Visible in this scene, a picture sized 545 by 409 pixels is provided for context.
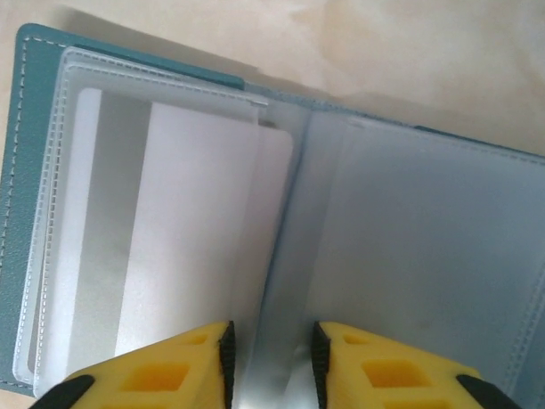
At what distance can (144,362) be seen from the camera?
0.070 metres

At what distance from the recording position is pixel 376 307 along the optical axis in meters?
0.086

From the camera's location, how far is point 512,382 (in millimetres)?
86

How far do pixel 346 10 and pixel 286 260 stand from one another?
63 millimetres

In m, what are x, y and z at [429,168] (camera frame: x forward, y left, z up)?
(0.081, -0.036, 0.008)

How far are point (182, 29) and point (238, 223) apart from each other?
5.3cm

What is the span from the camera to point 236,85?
8.8 centimetres

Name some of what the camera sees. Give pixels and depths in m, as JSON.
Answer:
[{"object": "silvery grey card", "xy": [193, 238], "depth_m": 0.089}]

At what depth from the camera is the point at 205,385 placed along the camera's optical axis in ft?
0.210

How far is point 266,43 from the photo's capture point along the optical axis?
0.089m

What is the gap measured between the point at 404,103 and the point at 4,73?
112mm

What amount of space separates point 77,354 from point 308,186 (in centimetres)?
8.0

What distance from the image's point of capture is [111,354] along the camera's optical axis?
0.097m

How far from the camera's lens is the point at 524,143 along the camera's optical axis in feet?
0.271

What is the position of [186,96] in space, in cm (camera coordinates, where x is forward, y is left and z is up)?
(8.6, 2.1, 2.7)
